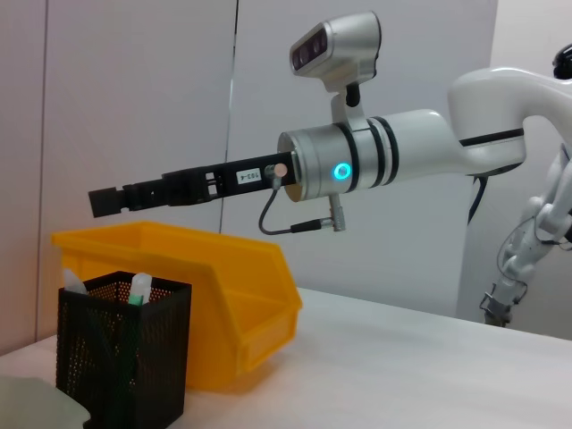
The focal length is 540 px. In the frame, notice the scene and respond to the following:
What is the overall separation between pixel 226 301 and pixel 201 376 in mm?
81

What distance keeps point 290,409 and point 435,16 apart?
628mm

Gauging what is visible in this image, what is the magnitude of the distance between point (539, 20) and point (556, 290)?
115.3cm

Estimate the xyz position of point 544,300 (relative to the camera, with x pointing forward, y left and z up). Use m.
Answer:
(2.384, -1.147, -0.364)

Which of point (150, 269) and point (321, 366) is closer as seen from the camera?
point (150, 269)

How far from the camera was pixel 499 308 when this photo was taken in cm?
200.1

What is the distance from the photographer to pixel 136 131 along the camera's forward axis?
704mm

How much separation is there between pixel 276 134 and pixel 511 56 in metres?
1.85

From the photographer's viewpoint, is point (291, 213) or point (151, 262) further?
point (291, 213)

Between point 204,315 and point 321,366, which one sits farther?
point 321,366

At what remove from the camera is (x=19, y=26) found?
518 millimetres

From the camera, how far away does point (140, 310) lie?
378 mm

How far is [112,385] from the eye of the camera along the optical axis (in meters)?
0.39

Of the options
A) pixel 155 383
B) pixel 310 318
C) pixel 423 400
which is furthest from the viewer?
pixel 310 318

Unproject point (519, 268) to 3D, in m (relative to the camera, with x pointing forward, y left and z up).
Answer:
(1.908, -0.832, -0.180)

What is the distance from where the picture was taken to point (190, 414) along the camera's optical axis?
18.19 inches

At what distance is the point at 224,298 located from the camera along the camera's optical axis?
467 millimetres

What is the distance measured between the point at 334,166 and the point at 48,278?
0.35 m

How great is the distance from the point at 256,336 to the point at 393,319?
344 mm

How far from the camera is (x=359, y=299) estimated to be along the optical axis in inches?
34.02

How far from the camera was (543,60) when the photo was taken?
2332 millimetres

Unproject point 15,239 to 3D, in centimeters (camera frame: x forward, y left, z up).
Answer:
(54.7, 26.3, -2.3)

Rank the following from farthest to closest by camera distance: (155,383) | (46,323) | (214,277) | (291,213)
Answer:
(291,213)
(46,323)
(214,277)
(155,383)
